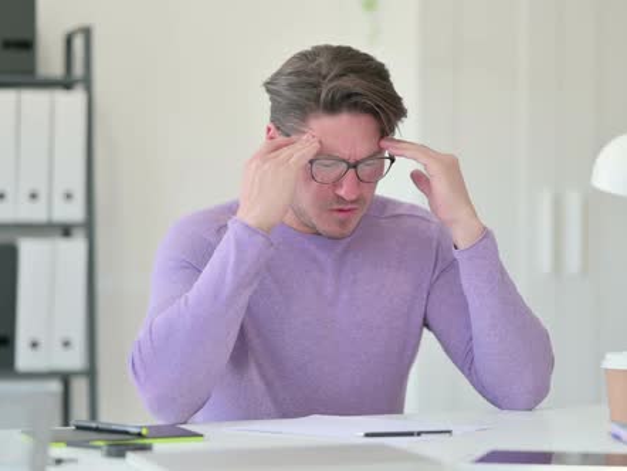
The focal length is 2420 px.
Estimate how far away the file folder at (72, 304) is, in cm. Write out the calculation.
Edge pixels: (69, 238), (69, 371)
Actual size parallel to the image plane ≈ 28.4 cm
Apparent size = 371 - 238 = 133 px
Depth = focal length * actual size / apparent size = 2420 * 28.4 / 133 = 516.8 cm
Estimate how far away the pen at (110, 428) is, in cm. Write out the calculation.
Edge pixels: (71, 423), (147, 431)
Actual size parallel to the image plane ≈ 11.2 cm
Apparent size = sqrt((147 - 71)^2 + (431 - 423)^2) = 76 px
Depth = focal length * actual size / apparent size = 2420 * 11.2 / 76 = 356.6 cm
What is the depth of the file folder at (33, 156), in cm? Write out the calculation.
Edge pixels: (35, 89), (33, 223)
Actual size parallel to the image plane ≈ 28.5 cm
Apparent size = sqrt((35 - 33)^2 + (223 - 89)^2) = 134 px
Depth = focal length * actual size / apparent size = 2420 * 28.5 / 134 = 514.7 cm
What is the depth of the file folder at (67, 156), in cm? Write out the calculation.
Edge pixels: (72, 89), (69, 224)
Actual size parallel to the image plane ≈ 28.8 cm
Apparent size = sqrt((72 - 69)^2 + (224 - 89)^2) = 135 px
Depth = focal length * actual size / apparent size = 2420 * 28.8 / 135 = 516.3 cm
